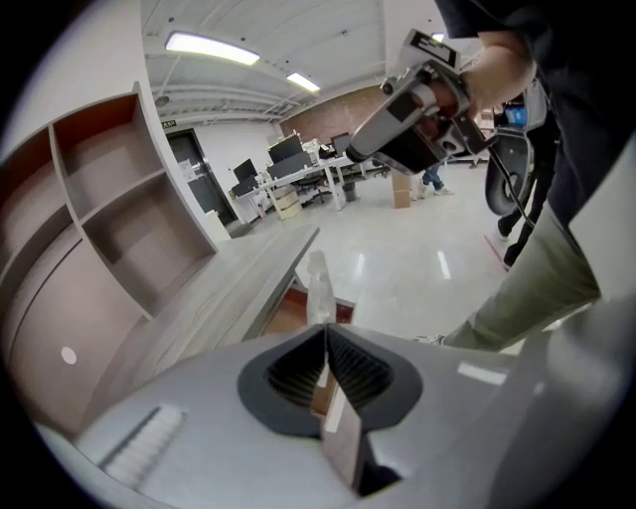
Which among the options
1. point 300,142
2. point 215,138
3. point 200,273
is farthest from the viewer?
point 215,138

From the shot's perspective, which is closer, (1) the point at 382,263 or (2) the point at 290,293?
(2) the point at 290,293

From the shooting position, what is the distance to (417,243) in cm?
117.2

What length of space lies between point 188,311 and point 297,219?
100.46 inches

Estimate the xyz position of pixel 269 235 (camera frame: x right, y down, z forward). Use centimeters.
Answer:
(-12.4, -4.4, 34.3)

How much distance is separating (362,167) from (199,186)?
3.896 m

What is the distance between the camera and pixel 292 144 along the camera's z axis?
6.215 feet

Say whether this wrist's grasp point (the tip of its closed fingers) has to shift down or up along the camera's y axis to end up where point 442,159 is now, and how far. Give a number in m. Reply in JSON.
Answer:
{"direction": "up", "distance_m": 0.178}

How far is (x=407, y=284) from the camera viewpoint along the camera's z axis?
0.902 metres

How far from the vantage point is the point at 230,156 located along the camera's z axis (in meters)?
2.755

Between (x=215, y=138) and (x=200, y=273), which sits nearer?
(x=200, y=273)

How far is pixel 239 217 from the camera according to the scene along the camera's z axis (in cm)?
311.7

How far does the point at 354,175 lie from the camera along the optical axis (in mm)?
3993

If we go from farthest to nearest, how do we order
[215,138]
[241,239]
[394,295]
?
[215,138], [394,295], [241,239]

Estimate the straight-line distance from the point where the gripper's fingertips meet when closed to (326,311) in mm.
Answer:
14

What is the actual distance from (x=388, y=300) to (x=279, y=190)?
260.4cm

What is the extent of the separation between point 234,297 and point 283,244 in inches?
5.17

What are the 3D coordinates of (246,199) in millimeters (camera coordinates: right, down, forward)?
(-1773, -1294, 3212)

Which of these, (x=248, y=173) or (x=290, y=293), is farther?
(x=248, y=173)

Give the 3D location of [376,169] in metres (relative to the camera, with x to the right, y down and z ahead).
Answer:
(1.545, -2.389, 3.759)

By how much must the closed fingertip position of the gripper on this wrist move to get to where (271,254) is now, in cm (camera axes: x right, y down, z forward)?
(-9.8, -5.3, 15.3)

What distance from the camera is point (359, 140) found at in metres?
0.119

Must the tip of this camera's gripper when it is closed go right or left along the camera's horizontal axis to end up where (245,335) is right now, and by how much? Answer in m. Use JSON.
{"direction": "left", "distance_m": 0.089}

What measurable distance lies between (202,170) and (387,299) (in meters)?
3.748

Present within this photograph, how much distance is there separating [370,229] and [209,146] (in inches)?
142.00

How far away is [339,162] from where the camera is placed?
182.5 centimetres

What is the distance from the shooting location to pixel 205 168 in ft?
7.735
